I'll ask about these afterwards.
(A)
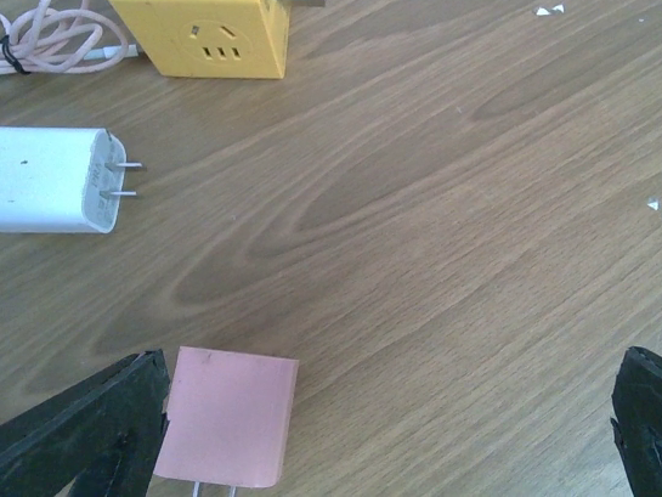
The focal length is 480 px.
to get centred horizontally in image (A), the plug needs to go right.
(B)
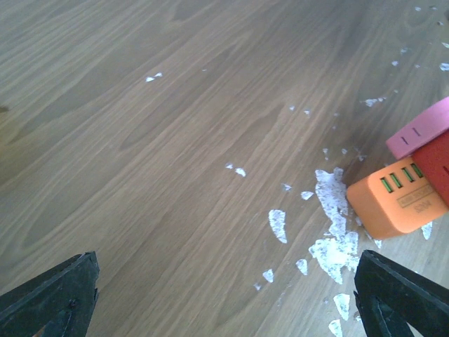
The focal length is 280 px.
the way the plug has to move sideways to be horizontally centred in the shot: left.
